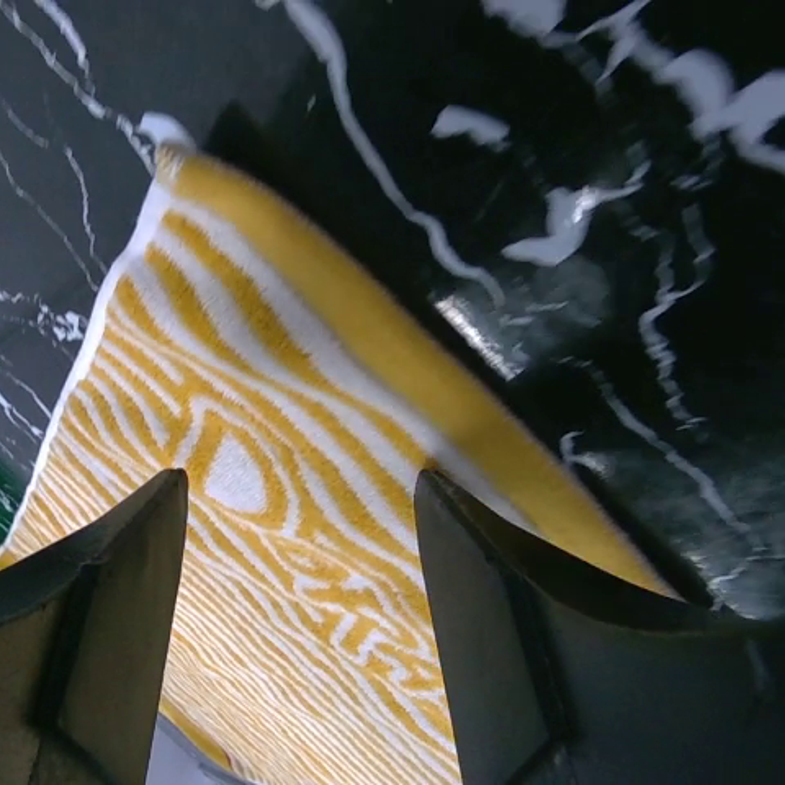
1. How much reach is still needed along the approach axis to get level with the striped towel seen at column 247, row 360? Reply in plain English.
2.7 centimeters from the fingertips.
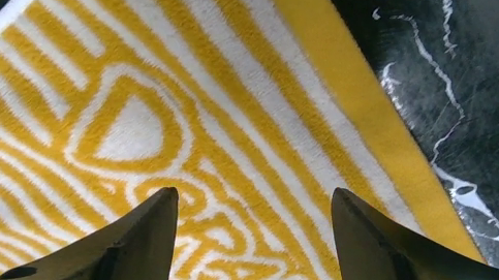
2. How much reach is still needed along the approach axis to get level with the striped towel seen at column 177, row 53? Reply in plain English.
4.4 centimeters from the fingertips.
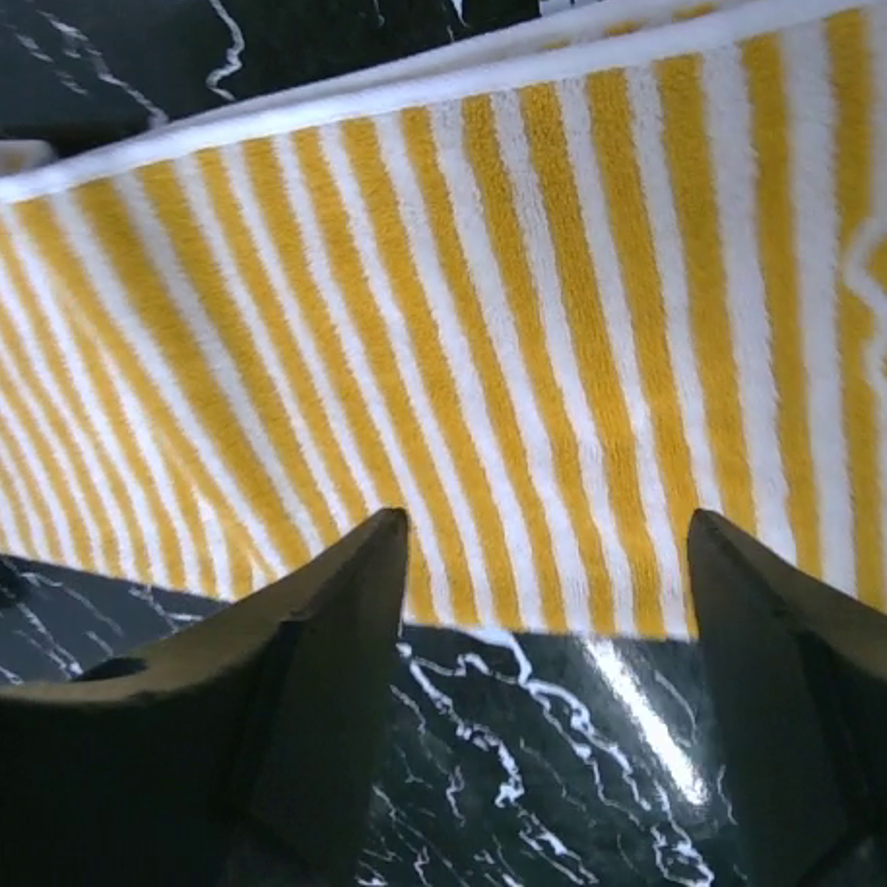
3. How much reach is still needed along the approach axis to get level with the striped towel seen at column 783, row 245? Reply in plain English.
6.0 centimeters from the fingertips.
